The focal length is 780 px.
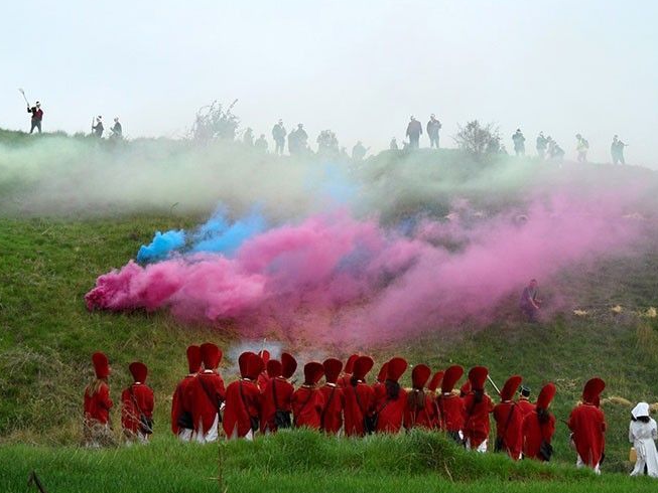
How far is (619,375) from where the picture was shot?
22808 millimetres

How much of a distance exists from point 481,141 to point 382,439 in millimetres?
38369

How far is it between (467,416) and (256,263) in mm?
12911

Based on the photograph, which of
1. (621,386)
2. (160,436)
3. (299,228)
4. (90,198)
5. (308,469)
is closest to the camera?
(308,469)

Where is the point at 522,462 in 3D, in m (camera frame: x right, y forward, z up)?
(3.23, 12.92, -3.61)

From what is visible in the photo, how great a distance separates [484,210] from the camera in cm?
3542

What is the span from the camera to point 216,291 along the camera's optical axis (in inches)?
992

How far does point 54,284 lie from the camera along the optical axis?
81.2ft

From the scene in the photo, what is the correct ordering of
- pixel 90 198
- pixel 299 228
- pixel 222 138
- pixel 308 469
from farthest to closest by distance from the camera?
pixel 222 138
pixel 90 198
pixel 299 228
pixel 308 469

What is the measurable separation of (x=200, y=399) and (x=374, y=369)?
8544 millimetres

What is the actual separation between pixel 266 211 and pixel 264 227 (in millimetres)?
3370

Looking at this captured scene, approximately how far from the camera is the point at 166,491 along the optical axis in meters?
8.89

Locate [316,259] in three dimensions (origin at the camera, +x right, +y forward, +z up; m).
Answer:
(-0.44, 28.41, -0.46)

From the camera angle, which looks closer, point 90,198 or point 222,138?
point 90,198

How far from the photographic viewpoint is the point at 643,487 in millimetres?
11737

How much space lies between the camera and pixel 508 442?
15.7m

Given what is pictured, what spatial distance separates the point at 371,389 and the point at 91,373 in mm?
8301

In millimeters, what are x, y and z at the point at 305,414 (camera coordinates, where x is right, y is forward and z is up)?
(-457, 15334, -3314)

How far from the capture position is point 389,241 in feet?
102

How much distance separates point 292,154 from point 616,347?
2605cm

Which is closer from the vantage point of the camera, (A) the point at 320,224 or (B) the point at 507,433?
(B) the point at 507,433

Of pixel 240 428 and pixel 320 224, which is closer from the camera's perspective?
pixel 240 428

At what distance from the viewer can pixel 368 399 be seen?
15819 mm
